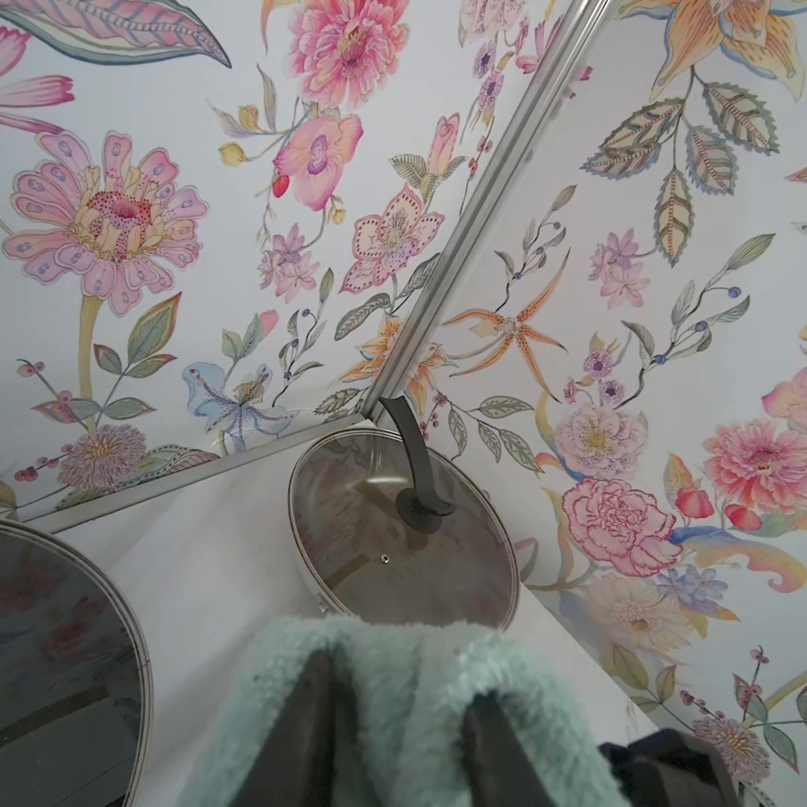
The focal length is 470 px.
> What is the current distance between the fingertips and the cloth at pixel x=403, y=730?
1.0 cm
